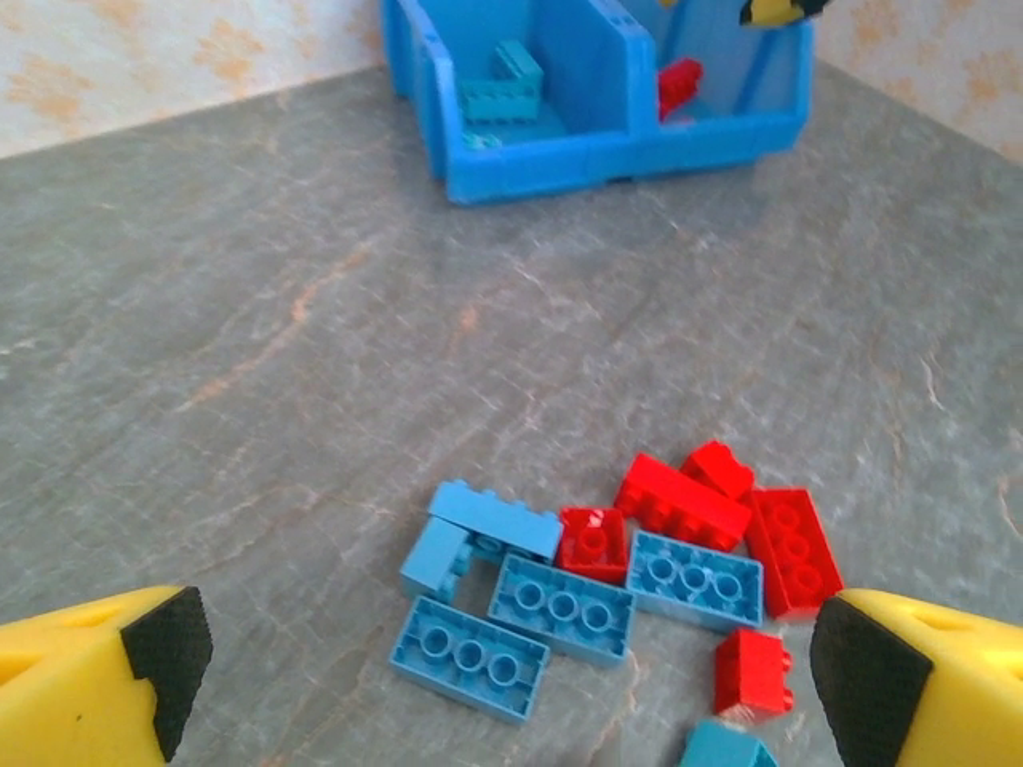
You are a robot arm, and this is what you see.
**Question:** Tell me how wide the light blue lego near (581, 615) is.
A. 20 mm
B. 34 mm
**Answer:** B. 34 mm

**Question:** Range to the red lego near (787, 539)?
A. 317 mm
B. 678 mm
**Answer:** A. 317 mm

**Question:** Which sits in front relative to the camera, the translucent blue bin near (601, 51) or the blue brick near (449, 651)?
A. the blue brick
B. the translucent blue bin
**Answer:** A. the blue brick

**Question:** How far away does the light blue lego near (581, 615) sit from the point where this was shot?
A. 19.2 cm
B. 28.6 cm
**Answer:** B. 28.6 cm

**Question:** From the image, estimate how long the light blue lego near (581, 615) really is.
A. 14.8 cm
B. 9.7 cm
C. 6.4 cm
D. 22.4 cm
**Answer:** C. 6.4 cm

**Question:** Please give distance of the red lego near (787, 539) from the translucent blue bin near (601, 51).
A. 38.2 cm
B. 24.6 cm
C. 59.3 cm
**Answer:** A. 38.2 cm

